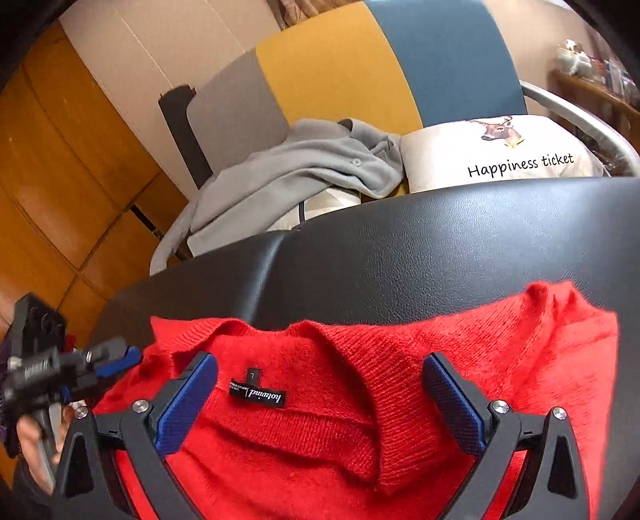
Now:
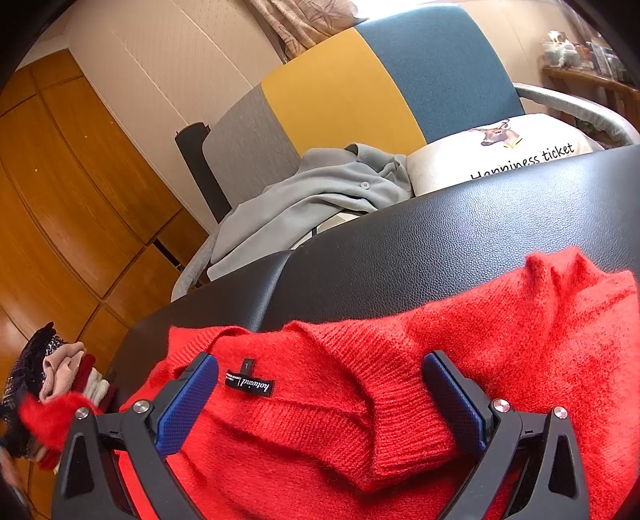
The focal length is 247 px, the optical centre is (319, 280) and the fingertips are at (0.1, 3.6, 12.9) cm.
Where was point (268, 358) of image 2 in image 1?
[277, 367]
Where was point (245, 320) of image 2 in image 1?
[238, 306]
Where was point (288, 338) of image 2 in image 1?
[298, 346]
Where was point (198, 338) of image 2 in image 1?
[192, 330]
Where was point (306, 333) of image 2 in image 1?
[317, 335]
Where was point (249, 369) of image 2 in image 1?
[256, 379]
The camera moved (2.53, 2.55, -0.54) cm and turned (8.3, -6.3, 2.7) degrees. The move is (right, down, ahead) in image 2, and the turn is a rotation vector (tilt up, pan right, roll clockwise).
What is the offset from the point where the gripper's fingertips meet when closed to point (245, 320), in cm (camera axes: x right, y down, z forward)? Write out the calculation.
Same point in image 1: (238, 306)
Lens distortion: small
Without the rotation = (238, 306) rotated by (-8.3, 6.3, -2.7) degrees = (268, 345)
Shift in y = 345 - 320 = 25 px
Pixels from centre = 345 - 280 = 65 px
Depth = (focal length * move down - pixels from centre * move ahead) / shift = (247 * 2.55 - 65 * (-0.54)) / 25 = (629.85 - (-35.1)) / 25 = 664.95 / 25 = 26.6 cm
Right of the camera ~ -8.3 cm
Down from the camera ~ 4.4 cm
Offset = (right, down, depth) - fingertips = (-8.3, 4.4, 26.6) - (0.1, 3.6, 12.9) = (-8.4, 0.8, 13.7) cm
Between the fingers? no
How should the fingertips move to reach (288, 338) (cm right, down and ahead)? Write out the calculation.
Same point in image 1: (298, 346)
Lens distortion: small
Without the rotation = (298, 346) rotated by (-8.3, 6.3, -2.7) degrees = (329, 386)
Shift in y = 386 - 338 = 48 px
Pixels from centre = 386 - 280 = 106 px
Depth = (focal length * move down - pixels from centre * move ahead) / shift = (247 * 2.55 - 106 * (-0.54)) / 48 = (629.85 - (-57.24)) / 48 = 687.09 / 48 = 14.3 cm
Right of the camera = (x - centre x) * depth / focal length = (288 - 319) * 14.3 / 247 = -1.8 cm
Down from the camera = (y - centre y) * depth / focal length = (338 - 280) * 14.3 / 247 = 3.4 cm
Offset = (right, down, depth) - fingertips = (-1.8, 3.4, 14.3) - (0.1, 3.6, 12.9) = (-1.9, -0.2, 1.4) cm
Between the fingers? maybe
